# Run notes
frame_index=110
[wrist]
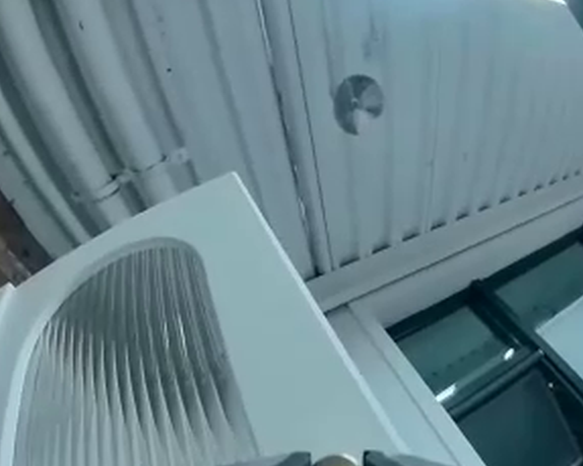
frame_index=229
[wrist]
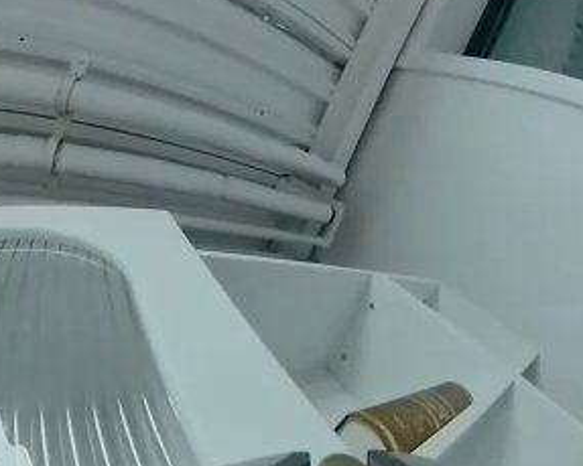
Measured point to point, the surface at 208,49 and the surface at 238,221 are 0.7 m apart.
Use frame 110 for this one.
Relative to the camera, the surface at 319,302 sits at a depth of 1.7 m.
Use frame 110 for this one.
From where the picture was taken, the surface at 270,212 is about 1.6 m away.
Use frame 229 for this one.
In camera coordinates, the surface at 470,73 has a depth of 1.1 m.
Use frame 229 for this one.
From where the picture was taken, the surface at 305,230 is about 1.3 m away.
